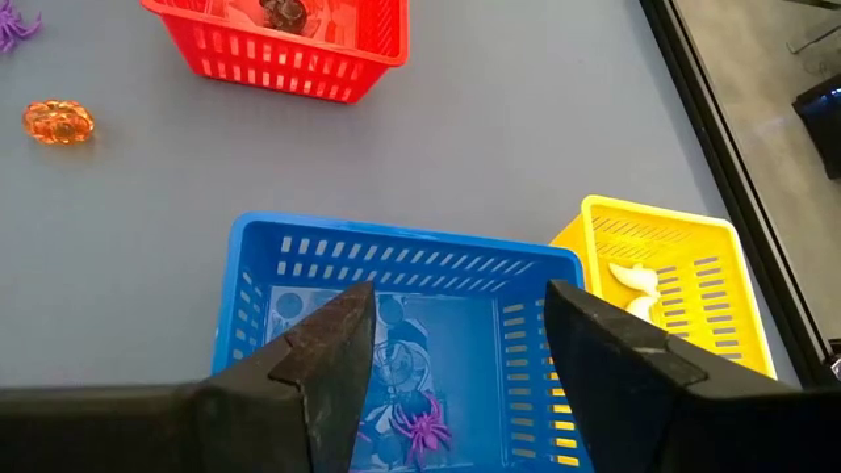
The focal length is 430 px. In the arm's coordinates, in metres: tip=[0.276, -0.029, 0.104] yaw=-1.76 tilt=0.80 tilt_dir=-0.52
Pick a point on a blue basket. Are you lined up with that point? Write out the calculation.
Blue basket: at (463, 363)
Going straight down, the gripper lands at: (365, 354)
Offset right in the picture ~ 0.051 m
Offset up in the picture ~ -0.002 m
Picture right, in the arm's axes = (cos(yaw), sin(yaw)) = (cos(-1.76), sin(-1.76)) = (-0.188, -0.982)
Picture up, in the arm's axes = (-sin(yaw), cos(yaw)) = (0.982, -0.188)
Move = offset right * picture right + offset up * picture up = 0.051 * (-0.188, -0.982) + (-0.002) * (0.982, -0.188) = (-0.012, -0.050) m
Target = tip + move = (0.276, -0.029) + (-0.012, -0.050) = (0.264, -0.079) m
Length of the move = sqrt((-0.012)**2 + (-0.050)**2) = 0.051 m
Lined up (within 0.02 m)? 0.051 >= 0.02, so no
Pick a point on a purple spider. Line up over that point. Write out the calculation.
Purple spider: at (425, 428)
Going straight down, the gripper lands at: (365, 354)
Offset right in the picture ~ 0.029 m
Offset up in the picture ~ -0.033 m
Picture right, in the arm's axes = (cos(yaw), sin(yaw)) = (cos(-1.76), sin(-1.76)) = (-0.188, -0.982)
Picture up, in the arm's axes = (-sin(yaw), cos(yaw)) = (0.982, -0.188)
Move = offset right * picture right + offset up * picture up = 0.029 * (-0.188, -0.982) + (-0.033) * (0.982, -0.188) = (-0.038, -0.022) m
Target = tip + move = (0.276, -0.029) + (-0.038, -0.022) = (0.238, -0.051) m
Length of the move = sqrt((-0.038)**2 + (-0.022)**2) = 0.044 m
Lined up to begin with (within 0.02 m)? 0.044 >= 0.02, so no
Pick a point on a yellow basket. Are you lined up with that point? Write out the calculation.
Yellow basket: at (626, 234)
Going straight down, the gripper lands at: (365, 354)
Offset right in the picture ~ 0.145 m
Offset up in the picture ~ 0.071 m
Picture right, in the arm's axes = (cos(yaw), sin(yaw)) = (cos(-1.76), sin(-1.76)) = (-0.188, -0.982)
Picture up, in the arm's axes = (-sin(yaw), cos(yaw)) = (0.982, -0.188)
Move = offset right * picture right + offset up * picture up = 0.145 * (-0.188, -0.982) + 0.071 * (0.982, -0.188) = (0.042, -0.156) m
Target = tip + move = (0.276, -0.029) + (0.042, -0.156) = (0.318, -0.185) m
Length of the move = sqrt(0.042**2 + (-0.156)**2) = 0.162 m
Lined up (within 0.02 m)? 0.162 >= 0.02, so no
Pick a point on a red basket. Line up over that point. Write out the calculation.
Red basket: at (234, 51)
Going straight down, the gripper lands at: (365, 354)
Offset right in the picture ~ -0.078 m
Offset up in the picture ~ 0.129 m
Picture right, in the arm's axes = (cos(yaw), sin(yaw)) = (cos(-1.76), sin(-1.76)) = (-0.188, -0.982)
Picture up, in the arm's axes = (-sin(yaw), cos(yaw)) = (0.982, -0.188)
Move = offset right * picture right + offset up * picture up = -0.078 * (-0.188, -0.982) + 0.129 * (0.982, -0.188) = (0.141, 0.052) m
Target = tip + move = (0.276, -0.029) + (0.141, 0.052) = (0.417, 0.023) m
Length of the move = sqrt(0.141**2 + 0.052**2) = 0.150 m
Lined up to begin with (within 0.02 m)? 0.150 >= 0.02, so no
